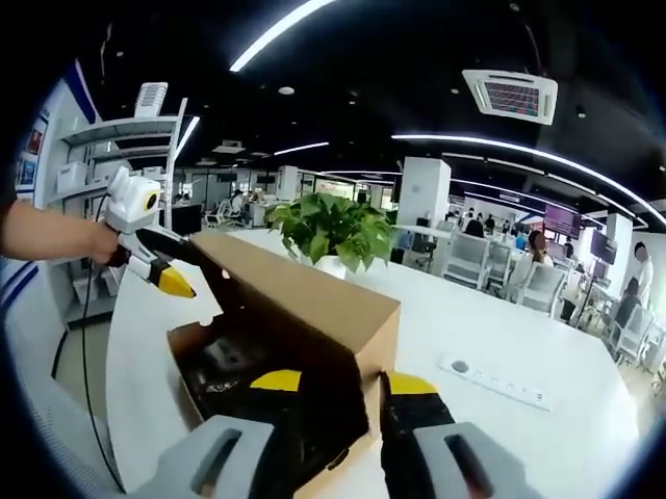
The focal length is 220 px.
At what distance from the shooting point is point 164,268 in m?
0.190

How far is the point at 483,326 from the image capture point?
1.782ft

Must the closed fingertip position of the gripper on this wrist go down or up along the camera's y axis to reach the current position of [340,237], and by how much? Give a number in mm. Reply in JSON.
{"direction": "up", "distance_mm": 142}

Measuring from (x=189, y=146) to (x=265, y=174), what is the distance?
266.3 centimetres

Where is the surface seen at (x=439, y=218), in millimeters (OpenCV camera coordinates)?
(2564, -1325, 5247)

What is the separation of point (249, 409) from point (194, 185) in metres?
7.108

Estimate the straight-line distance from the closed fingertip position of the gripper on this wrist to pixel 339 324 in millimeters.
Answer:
43

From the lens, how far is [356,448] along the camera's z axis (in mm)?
158

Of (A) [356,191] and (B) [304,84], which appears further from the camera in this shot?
(A) [356,191]

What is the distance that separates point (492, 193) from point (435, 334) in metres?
6.819

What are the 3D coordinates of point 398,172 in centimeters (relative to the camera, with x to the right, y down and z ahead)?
(156.4, -270.7, 553.7)

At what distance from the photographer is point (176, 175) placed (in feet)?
15.183

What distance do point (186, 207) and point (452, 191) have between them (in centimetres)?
668.8

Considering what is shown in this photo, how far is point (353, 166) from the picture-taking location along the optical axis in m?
5.865

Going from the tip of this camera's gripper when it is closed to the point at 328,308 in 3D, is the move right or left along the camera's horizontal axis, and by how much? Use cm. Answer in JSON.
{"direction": "left", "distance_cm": 1.8}

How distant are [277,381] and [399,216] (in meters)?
5.887

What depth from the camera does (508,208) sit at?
4.995 meters

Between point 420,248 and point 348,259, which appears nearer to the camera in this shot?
point 348,259

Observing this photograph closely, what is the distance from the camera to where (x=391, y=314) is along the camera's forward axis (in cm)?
10.1

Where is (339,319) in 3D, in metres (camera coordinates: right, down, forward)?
(-0.001, 0.024, 0.102)

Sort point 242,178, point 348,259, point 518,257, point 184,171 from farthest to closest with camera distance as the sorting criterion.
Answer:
point 242,178 → point 184,171 → point 518,257 → point 348,259

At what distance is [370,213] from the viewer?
1.997 feet

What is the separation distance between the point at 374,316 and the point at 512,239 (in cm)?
592.3

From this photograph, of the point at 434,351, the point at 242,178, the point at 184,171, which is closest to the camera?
the point at 434,351

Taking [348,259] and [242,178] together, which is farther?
[242,178]

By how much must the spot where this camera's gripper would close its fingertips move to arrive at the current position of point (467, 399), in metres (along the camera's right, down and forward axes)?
(0.211, 0.175, 0.163)

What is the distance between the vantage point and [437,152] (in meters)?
4.540
